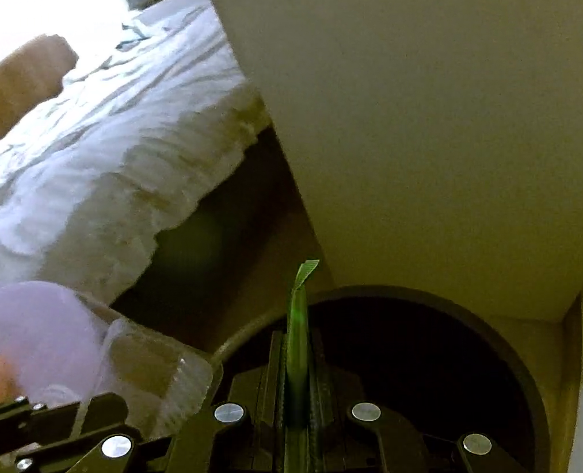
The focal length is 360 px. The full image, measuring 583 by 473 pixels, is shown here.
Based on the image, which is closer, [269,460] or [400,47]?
[269,460]

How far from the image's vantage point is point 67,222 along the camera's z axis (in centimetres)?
55.5

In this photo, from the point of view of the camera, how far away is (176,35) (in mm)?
1529

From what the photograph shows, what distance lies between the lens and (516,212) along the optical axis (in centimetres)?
47.5

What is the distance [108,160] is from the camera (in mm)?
670

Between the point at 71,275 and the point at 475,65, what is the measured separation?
67.4 centimetres

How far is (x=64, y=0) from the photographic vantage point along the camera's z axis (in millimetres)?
1750

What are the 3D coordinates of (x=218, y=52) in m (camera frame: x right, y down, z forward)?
(-0.234, -0.605, 1.035)

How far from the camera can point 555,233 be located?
0.47 meters

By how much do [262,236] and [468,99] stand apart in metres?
0.77

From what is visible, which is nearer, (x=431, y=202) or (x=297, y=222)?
(x=431, y=202)

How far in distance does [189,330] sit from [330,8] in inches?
29.47

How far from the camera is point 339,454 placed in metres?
0.07

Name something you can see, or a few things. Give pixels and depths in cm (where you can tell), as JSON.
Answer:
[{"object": "white duvet", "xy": [103, 147], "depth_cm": 72.1}, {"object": "clear container", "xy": [155, 377]}, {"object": "flat green packet", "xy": [296, 394]}]

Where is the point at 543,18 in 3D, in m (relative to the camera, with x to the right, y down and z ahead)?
(0.264, -0.237, 0.250)

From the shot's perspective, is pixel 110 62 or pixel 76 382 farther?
pixel 110 62

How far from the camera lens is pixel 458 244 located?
0.59m

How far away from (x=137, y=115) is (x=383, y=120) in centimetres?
66.0
